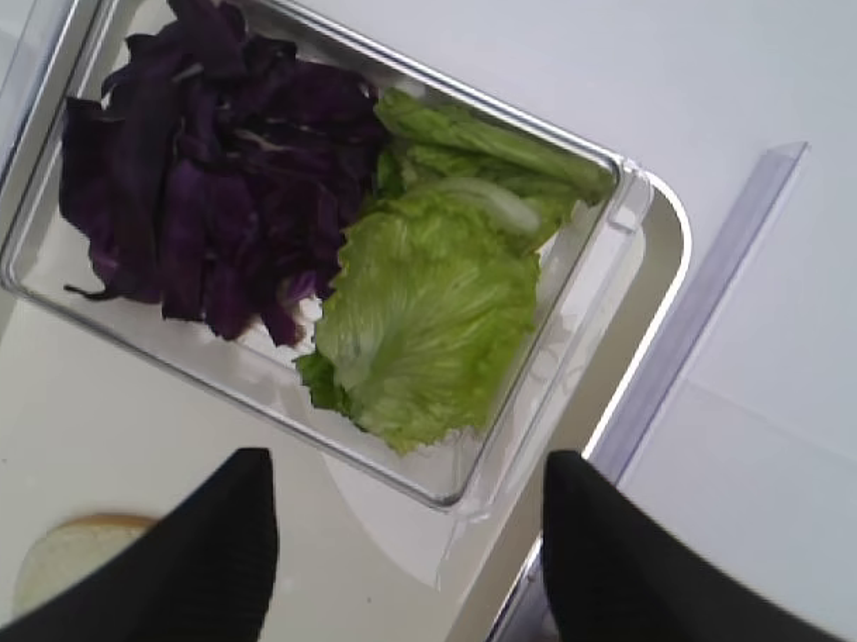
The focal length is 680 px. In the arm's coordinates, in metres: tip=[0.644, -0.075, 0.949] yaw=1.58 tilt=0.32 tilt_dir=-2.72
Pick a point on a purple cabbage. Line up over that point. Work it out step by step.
Purple cabbage: pixel (217, 179)
Spot straight below the gripper: (454, 372)
Error right in the picture ≈ -0.085 m
Error up in the picture ≈ 0.069 m
Picture right, in the arm's axes = (cos(yaw), sin(yaw)) = (cos(1.58), sin(1.58)) = (-0.009, 1.000)
Picture up, in the arm's axes = (-sin(yaw), cos(yaw)) = (-1.000, -0.009)
Move = error right · picture right + error up · picture up = -0.085 · (-0.009, 1.000) + 0.069 · (-1.000, -0.009) = (-0.068, -0.086) m
Goal = tip + move = (0.644, -0.075) + (-0.068, -0.086) = (0.576, -0.161) m
Distance to move = √((-0.068)² + (-0.086)²) = 0.110 m
Lined up to begin with (within 0.02 m)? 0.110 ≥ 0.02, so no
